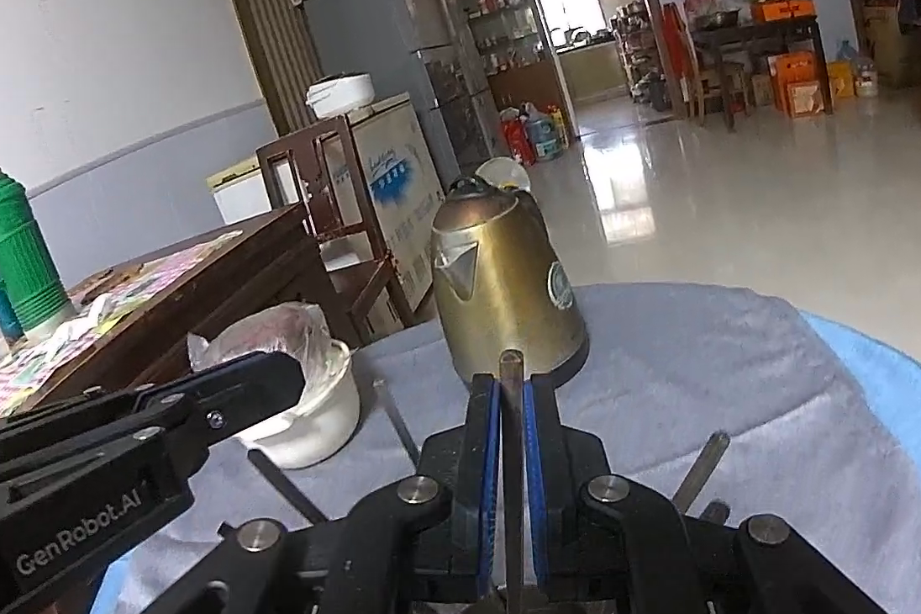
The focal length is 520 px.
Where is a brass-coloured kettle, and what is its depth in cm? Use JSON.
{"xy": [503, 289], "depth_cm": 50.1}
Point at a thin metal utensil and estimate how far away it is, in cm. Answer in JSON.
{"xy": [381, 388], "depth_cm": 61.4}
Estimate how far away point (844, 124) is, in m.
2.882
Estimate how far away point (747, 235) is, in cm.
200.2
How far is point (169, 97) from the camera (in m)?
1.739
